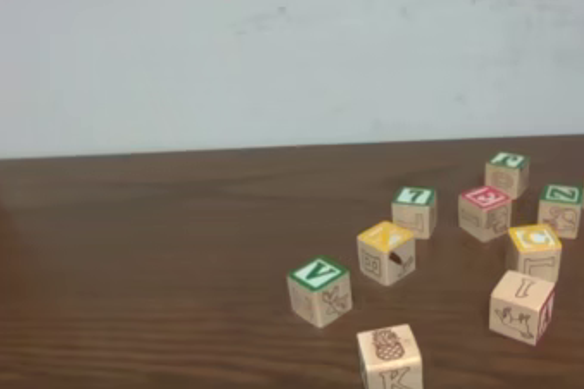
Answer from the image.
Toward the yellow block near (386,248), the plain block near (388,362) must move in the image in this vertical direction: up.
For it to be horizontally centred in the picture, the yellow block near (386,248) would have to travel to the left.
